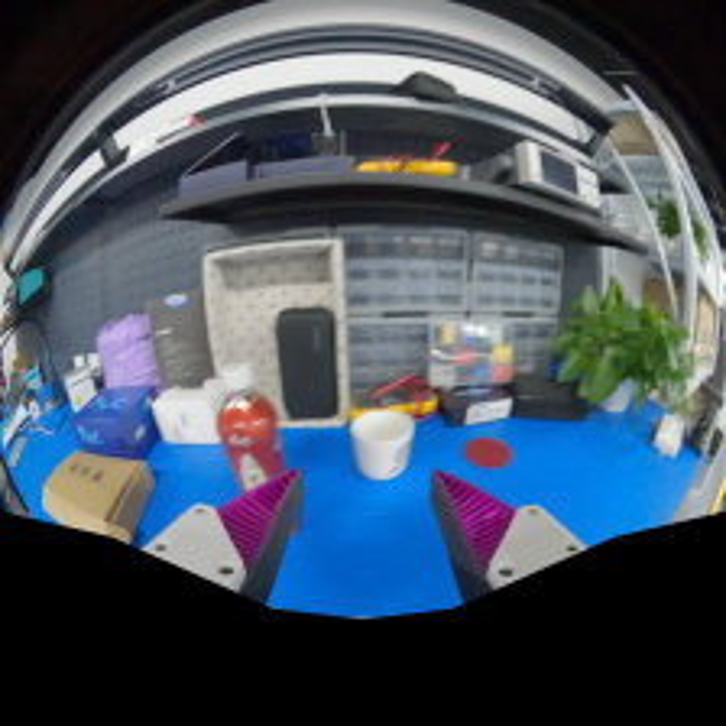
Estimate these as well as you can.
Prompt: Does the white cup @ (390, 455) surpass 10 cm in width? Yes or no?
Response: no

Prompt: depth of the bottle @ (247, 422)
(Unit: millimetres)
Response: Its depth is about 243 mm.

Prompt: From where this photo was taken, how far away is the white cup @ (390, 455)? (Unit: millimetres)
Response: Close to 379 mm.

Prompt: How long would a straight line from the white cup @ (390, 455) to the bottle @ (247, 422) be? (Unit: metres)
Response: It's about 0.211 m.

